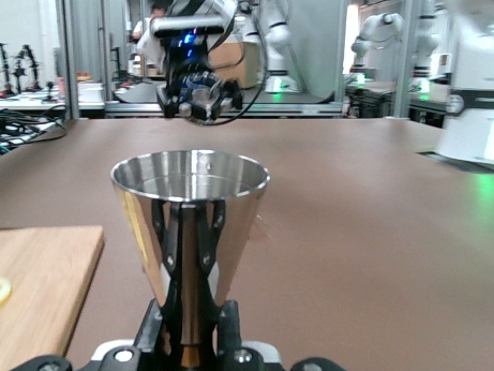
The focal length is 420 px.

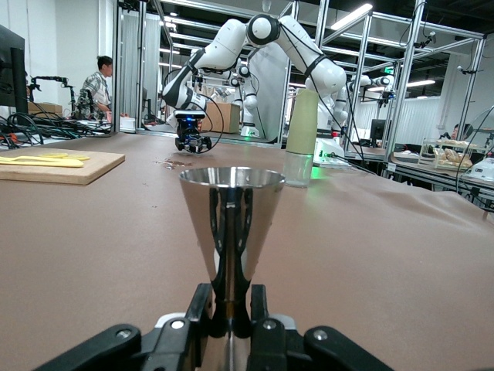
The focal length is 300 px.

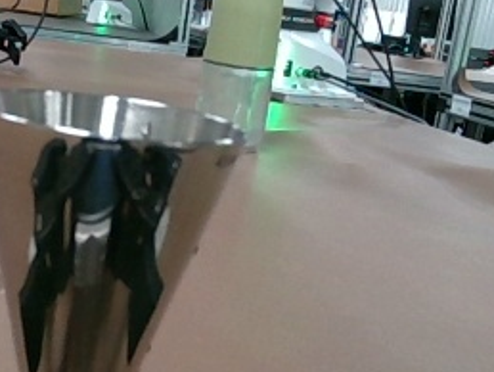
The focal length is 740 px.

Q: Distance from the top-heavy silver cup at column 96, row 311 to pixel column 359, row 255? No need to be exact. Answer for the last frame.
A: around 36 centimetres
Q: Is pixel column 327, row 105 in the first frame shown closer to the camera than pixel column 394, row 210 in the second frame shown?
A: no
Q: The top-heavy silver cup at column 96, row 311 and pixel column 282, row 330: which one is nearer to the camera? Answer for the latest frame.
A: the top-heavy silver cup at column 96, row 311
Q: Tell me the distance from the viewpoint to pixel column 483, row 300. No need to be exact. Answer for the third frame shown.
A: around 43 centimetres
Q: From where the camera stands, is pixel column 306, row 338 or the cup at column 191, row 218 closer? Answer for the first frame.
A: the cup at column 191, row 218
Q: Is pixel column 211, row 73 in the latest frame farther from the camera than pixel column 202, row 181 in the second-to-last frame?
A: yes
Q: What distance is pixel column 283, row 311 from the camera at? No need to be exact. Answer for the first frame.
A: around 35 centimetres
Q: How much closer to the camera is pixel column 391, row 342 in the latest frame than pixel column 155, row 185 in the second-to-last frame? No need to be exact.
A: 25 centimetres
